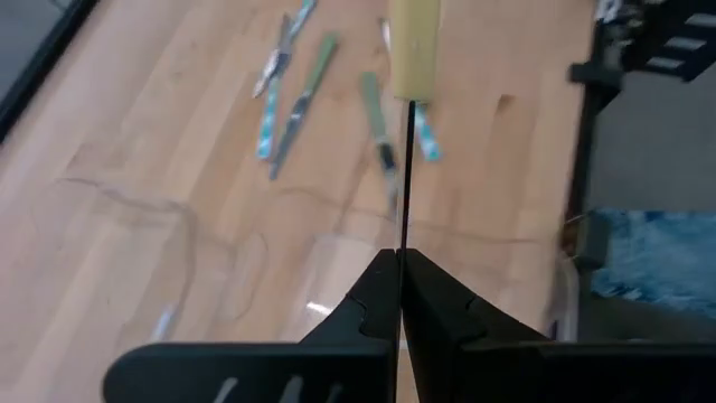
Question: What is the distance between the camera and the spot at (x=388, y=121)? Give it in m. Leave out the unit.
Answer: 0.442

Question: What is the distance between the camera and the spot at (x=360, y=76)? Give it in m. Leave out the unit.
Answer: 0.469

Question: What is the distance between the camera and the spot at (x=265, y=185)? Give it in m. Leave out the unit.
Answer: 0.431

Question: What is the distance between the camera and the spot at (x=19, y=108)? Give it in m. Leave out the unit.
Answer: 0.512

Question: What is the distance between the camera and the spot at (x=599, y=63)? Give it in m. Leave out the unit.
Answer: 0.439

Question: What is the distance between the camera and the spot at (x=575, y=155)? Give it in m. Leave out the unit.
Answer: 0.407

